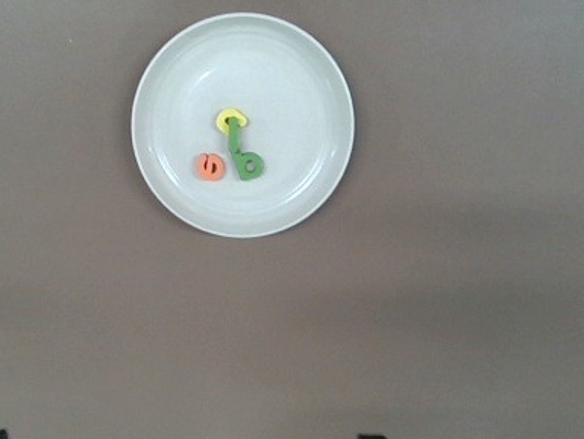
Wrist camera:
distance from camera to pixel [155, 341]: 591 millimeters
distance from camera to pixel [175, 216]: 561 millimeters
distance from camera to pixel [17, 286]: 565 millimeters
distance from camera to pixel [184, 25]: 520 millimeters
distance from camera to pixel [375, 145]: 561 millimeters
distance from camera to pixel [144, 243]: 565 millimeters
